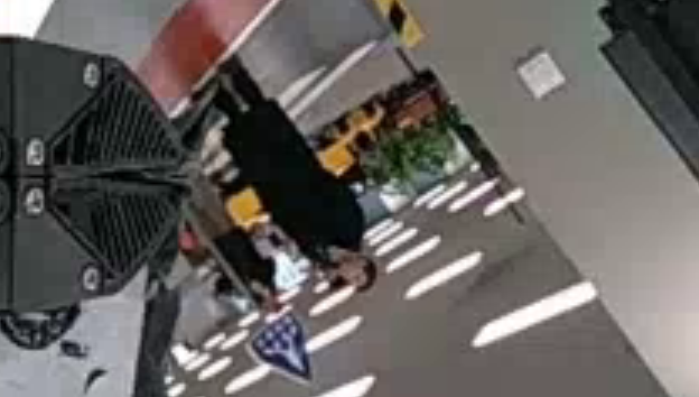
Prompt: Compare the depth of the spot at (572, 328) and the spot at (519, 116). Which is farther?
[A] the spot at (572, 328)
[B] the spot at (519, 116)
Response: [A]

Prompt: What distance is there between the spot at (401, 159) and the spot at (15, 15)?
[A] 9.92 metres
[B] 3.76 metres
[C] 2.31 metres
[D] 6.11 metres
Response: [A]

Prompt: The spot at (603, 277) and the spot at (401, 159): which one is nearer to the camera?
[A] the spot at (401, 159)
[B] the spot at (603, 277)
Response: [B]

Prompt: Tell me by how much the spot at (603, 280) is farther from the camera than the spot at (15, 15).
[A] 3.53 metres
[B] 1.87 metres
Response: [B]

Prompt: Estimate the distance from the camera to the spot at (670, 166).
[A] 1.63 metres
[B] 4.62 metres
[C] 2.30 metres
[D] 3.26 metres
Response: [C]

